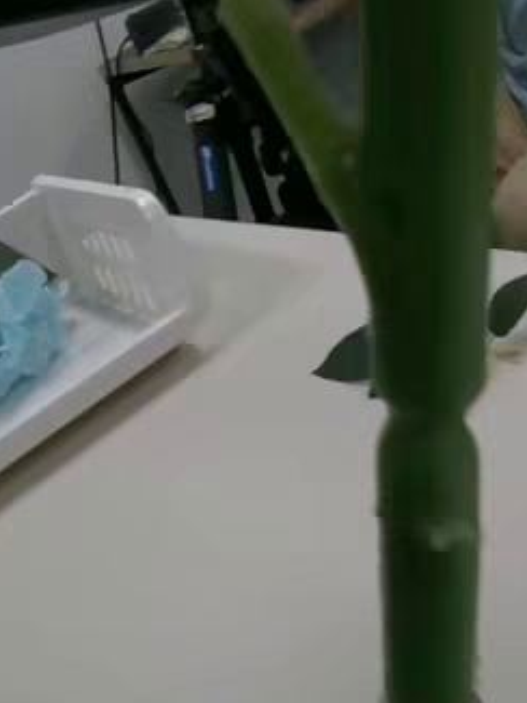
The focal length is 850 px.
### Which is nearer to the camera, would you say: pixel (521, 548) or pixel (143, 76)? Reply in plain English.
Pixel (521, 548) is the nearer one.

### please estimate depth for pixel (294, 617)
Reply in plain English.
Maybe 39.8 centimetres.

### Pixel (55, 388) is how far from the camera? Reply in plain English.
That's 70.5 centimetres.

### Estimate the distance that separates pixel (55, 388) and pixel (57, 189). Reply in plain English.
That's roughly 19.2 centimetres.

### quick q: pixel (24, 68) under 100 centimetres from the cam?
No.

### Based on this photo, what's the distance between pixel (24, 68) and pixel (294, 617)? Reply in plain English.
Straight line: 211.8 centimetres.

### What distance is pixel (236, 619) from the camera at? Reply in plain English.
The depth is 41.2 centimetres.

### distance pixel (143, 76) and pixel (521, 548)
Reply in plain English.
approx 221.5 centimetres

